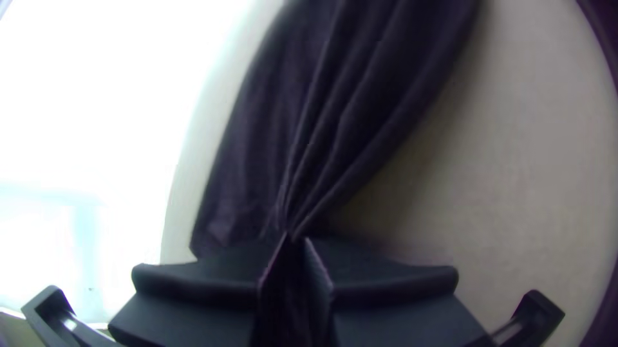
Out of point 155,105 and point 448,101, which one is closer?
point 448,101

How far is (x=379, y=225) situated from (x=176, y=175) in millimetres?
298

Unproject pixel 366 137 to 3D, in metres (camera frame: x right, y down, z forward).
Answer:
(0.037, -0.020, 0.108)

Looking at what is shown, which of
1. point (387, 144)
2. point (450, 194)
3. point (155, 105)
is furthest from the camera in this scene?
point (155, 105)

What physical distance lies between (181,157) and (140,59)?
273mm

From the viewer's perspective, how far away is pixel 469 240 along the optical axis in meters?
0.073

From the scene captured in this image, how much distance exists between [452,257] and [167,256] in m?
0.378

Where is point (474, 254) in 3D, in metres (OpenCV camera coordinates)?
(0.080, 0.034, 0.070)

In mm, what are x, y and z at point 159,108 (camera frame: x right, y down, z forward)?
(-275, -144, 383)

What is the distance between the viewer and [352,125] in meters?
0.108

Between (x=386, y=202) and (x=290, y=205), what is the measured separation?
48 millimetres

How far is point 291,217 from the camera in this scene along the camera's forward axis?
0.108 metres

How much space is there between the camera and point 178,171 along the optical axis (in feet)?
0.978

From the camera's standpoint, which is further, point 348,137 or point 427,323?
point 348,137

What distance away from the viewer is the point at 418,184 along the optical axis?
94mm

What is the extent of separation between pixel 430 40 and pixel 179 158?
1.082 feet

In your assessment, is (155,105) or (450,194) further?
(155,105)

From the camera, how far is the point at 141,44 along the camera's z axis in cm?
32.2

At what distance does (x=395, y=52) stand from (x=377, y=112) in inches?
1.47

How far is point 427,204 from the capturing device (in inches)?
3.52

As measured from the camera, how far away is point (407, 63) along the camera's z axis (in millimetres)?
96

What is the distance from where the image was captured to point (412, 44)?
9.2 centimetres

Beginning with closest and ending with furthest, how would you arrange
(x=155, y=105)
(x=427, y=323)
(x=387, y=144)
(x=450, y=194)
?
(x=427, y=323), (x=450, y=194), (x=387, y=144), (x=155, y=105)
